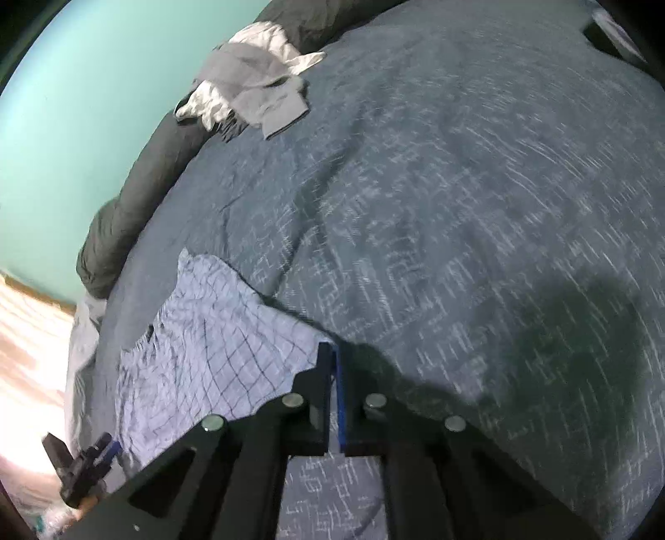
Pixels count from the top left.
The depth of the rolled dark grey duvet at (137, 199) is 66cm.
The spot at (193, 384) sits 20cm from the camera.
In camera coordinates, the shorts at (207, 344) has a depth of 21cm.
Looking at the spot at (469, 358) and the spot at (204, 209), what sits nearer the lens is the spot at (469, 358).
The spot at (403, 304) is at a depth of 13cm.
